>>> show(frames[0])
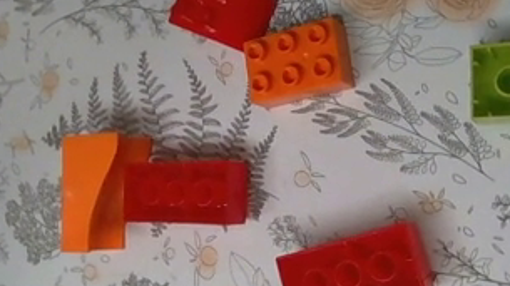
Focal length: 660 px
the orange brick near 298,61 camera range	31.0 cm
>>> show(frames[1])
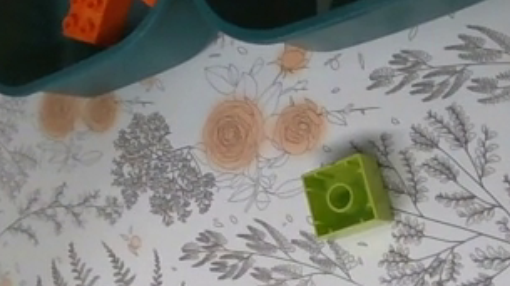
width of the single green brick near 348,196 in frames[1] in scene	3.6 cm
